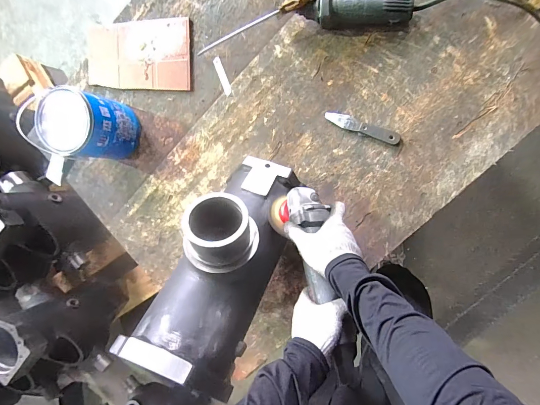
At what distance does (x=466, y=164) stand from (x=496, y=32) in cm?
29.8

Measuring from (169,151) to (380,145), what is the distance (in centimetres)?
54.4

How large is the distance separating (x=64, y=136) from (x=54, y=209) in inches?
20.98

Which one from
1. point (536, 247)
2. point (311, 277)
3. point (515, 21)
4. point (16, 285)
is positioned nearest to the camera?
point (311, 277)

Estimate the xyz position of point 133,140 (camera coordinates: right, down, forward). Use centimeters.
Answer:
(-35.1, -16.1, 84.2)

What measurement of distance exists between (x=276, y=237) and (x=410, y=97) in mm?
452

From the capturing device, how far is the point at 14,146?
45.53 inches

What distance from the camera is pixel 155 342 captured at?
0.466 meters

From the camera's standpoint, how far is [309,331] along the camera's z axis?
16.48 inches

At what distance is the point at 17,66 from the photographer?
4.574 ft

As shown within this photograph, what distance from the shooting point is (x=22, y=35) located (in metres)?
1.528

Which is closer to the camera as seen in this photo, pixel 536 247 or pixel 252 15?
pixel 252 15

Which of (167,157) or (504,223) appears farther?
(504,223)

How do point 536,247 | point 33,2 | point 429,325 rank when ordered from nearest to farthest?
point 429,325, point 536,247, point 33,2

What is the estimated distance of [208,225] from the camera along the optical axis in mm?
503

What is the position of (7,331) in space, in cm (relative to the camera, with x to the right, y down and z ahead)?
(-78.8, 38.8, 101.2)

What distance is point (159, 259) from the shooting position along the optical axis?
2.924 feet

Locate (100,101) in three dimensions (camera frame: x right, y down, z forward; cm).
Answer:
(-38.9, -23.5, 75.8)

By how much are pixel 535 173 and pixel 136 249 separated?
1409 millimetres

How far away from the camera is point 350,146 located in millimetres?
733

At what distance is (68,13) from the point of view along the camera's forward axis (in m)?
1.466

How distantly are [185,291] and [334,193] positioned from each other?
414 mm

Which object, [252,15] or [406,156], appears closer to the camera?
[406,156]
